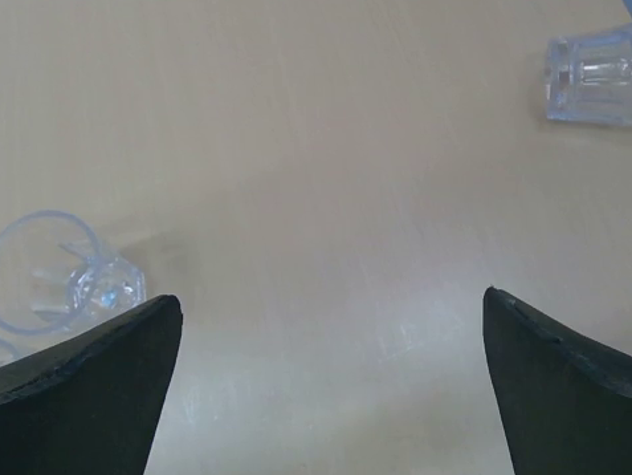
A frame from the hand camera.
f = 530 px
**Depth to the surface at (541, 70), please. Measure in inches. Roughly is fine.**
~14 in.

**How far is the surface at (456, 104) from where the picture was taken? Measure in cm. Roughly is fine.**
~35 cm.

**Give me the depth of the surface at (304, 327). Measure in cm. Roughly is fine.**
~31 cm.

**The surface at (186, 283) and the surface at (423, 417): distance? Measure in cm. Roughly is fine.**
~16 cm.

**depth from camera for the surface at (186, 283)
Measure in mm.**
~331 mm.

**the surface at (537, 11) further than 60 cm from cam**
No.

